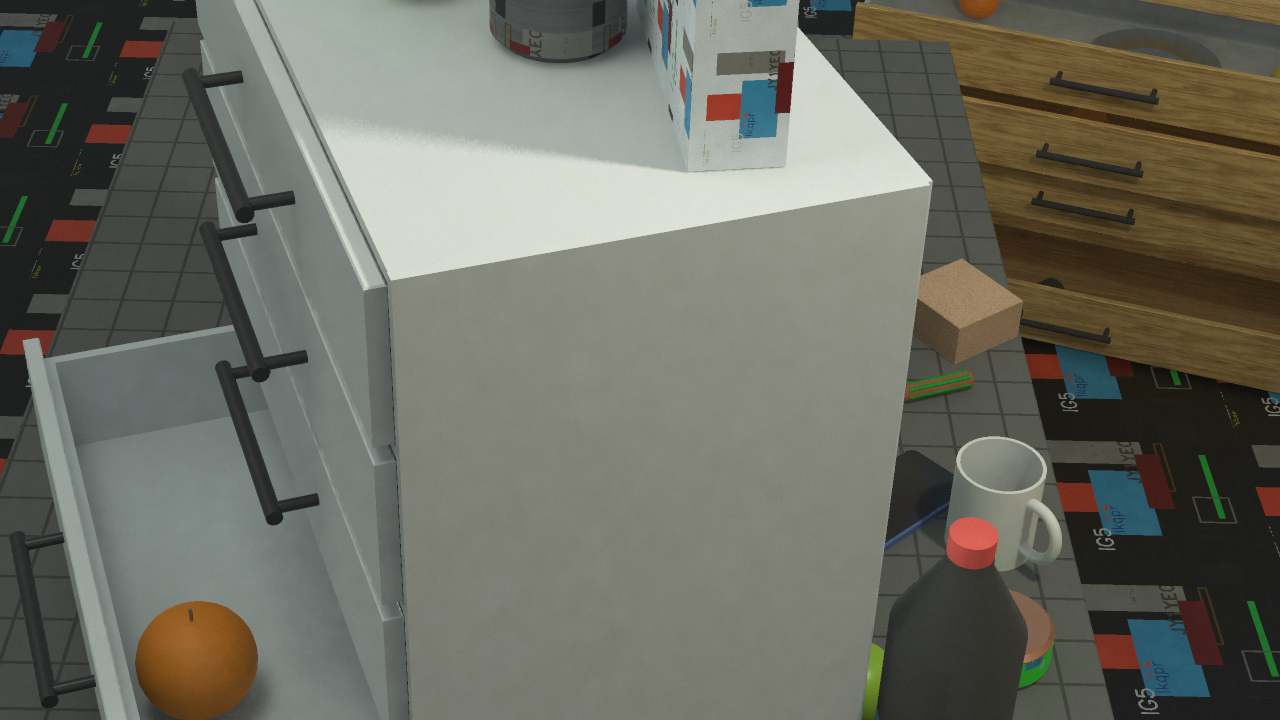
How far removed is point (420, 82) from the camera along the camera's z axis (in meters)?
1.19

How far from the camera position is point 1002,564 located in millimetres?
1726

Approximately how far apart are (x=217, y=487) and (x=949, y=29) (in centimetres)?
189.7

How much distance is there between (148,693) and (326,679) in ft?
0.41

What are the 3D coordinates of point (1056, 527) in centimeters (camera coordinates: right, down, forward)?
(33.0, 13.3, 167.7)

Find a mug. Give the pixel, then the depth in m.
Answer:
(1008, 506), 1.688 m

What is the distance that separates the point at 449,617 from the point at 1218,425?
239.6 centimetres

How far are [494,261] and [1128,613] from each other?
213.0 cm

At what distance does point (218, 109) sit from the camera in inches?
57.20

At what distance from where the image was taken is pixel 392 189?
1103 millimetres

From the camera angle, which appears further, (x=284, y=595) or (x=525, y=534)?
(x=284, y=595)

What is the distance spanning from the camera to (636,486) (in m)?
1.17

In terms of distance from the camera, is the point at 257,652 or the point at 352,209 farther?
the point at 257,652

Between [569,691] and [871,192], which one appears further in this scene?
[569,691]

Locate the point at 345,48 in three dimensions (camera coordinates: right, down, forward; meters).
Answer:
(-0.170, -0.180, 1.222)

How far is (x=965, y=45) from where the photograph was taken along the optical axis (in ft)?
10.56

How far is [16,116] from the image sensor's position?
13.115ft

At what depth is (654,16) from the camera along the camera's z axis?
3.948 feet
